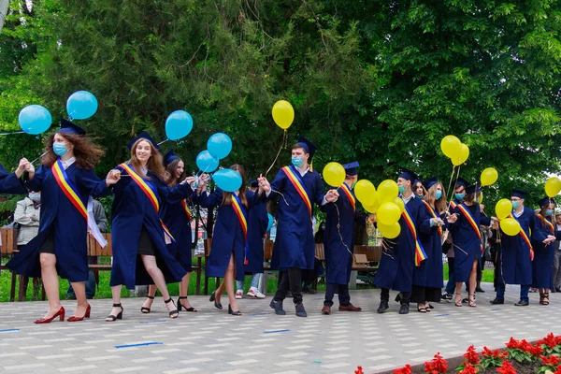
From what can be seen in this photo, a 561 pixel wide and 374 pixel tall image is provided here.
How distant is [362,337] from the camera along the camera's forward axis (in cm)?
686

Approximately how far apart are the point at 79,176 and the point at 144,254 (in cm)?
116

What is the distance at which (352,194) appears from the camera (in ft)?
30.9

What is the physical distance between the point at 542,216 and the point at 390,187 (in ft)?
18.2

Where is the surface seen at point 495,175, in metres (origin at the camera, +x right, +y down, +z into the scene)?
(3.54, -0.19, 10.84)

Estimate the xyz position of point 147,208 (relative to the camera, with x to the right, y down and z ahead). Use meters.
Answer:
(-1.55, 0.24, 7.63)

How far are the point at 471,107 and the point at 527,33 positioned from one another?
6.05ft

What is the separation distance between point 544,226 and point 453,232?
8.04 ft

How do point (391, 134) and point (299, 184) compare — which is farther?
point (391, 134)

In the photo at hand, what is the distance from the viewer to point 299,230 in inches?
334

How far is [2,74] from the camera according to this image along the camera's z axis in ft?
75.0

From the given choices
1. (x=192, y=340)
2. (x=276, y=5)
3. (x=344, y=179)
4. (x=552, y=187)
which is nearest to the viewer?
(x=192, y=340)

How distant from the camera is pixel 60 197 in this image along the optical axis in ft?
23.4

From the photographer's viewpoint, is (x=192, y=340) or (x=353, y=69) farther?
(x=353, y=69)

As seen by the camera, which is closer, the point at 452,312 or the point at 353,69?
the point at 452,312

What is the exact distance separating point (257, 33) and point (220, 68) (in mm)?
1202

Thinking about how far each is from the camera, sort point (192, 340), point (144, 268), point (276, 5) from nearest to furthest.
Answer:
point (192, 340) < point (144, 268) < point (276, 5)

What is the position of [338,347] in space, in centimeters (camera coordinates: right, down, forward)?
(54, 149, 610)

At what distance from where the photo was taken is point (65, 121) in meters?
7.27

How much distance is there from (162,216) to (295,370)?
4364 mm

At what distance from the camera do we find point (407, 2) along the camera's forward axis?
15.1m

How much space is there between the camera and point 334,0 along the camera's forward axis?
50.3ft

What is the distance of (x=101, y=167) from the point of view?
15484 millimetres
